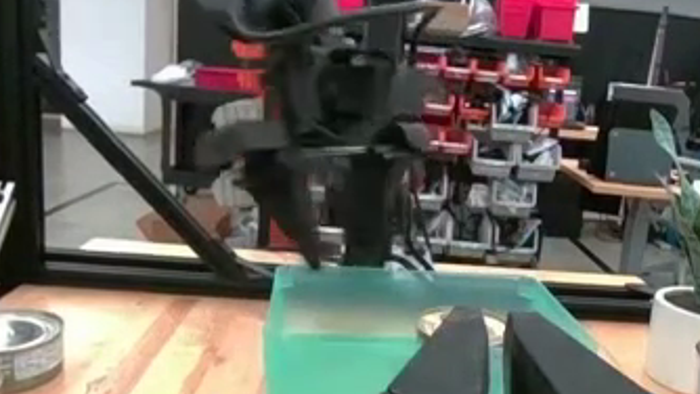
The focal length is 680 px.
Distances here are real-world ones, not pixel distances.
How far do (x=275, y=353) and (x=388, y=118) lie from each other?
187 mm

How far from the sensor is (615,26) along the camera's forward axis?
4.601m

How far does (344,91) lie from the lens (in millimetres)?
469

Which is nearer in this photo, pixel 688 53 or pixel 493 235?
pixel 493 235

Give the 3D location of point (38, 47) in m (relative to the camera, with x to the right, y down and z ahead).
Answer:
(-0.303, -0.147, 0.706)

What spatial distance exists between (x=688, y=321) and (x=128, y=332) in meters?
0.498

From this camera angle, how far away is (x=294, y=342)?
1.589 feet

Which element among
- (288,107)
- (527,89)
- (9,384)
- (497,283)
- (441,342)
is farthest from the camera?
(527,89)

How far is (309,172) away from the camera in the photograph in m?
0.451

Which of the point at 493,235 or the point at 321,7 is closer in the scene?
the point at 321,7

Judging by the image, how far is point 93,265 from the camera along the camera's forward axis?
778 millimetres

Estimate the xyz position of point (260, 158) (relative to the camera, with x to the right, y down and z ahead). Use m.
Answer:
(-0.055, -0.024, 0.439)

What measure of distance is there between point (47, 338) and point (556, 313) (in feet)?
1.362

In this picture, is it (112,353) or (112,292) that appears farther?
(112,292)

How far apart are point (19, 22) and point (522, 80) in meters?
1.787

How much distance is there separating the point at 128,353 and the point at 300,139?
0.886 ft

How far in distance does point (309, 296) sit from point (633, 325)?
35.8 centimetres

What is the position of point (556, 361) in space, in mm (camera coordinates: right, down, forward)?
(25, 20, 80)

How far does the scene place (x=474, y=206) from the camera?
7.682 ft

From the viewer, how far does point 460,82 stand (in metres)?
2.261

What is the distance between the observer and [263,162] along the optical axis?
441 mm

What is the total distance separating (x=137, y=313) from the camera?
686 mm

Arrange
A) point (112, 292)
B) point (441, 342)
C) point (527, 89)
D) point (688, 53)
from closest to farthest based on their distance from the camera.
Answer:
point (441, 342) → point (112, 292) → point (527, 89) → point (688, 53)
